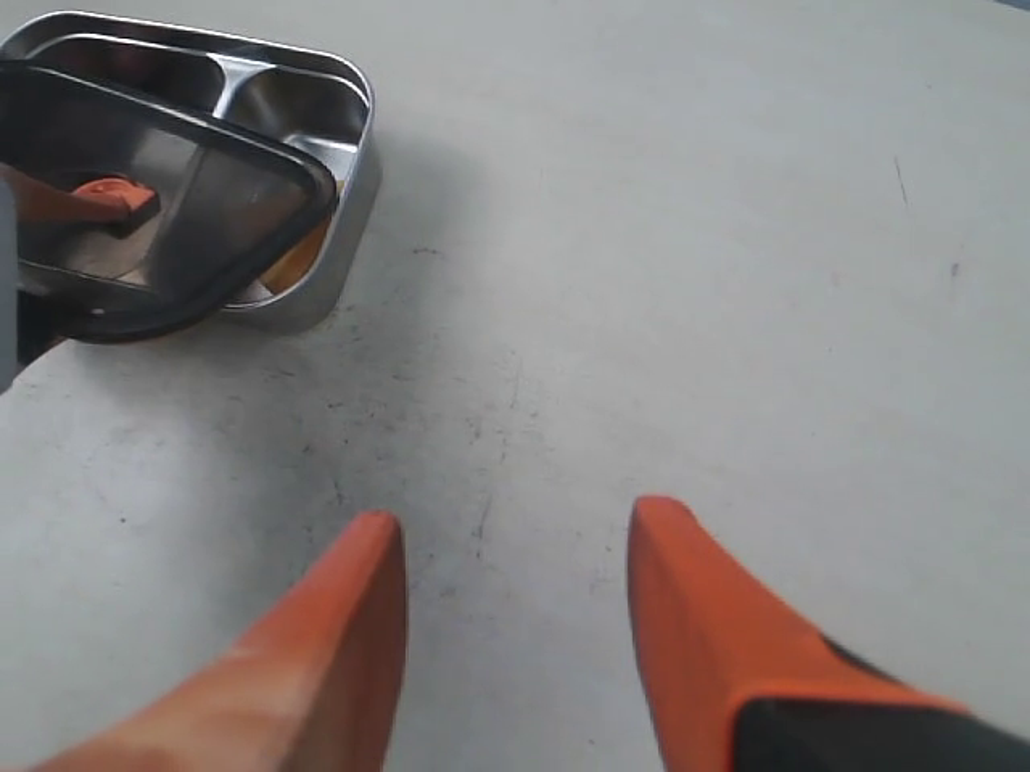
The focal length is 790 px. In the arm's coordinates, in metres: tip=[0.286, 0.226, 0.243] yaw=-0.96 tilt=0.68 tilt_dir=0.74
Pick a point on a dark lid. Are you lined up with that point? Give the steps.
Dark lid: at (169, 185)
Going straight down, the gripper lands at: (561, 601)
Offset right in the picture ~ -0.179 m
Offset up in the picture ~ 0.183 m
Picture right, in the arm's axes = (cos(yaw), sin(yaw)) = (cos(-0.96), sin(-0.96)) = (0.574, -0.819)
Picture up, in the arm's axes = (-sin(yaw), cos(yaw)) = (0.819, 0.574)
Move = offset right * picture right + offset up * picture up = -0.179 * (0.574, -0.819) + 0.183 * (0.819, 0.574) = (0.047, 0.252) m
Target = tip + move = (0.286, 0.226) + (0.047, 0.252) = (0.333, 0.478) m
Length of the move = sqrt(0.047**2 + 0.252**2) = 0.256 m
Lined up (within 0.02 m)? 0.256 >= 0.02, so no
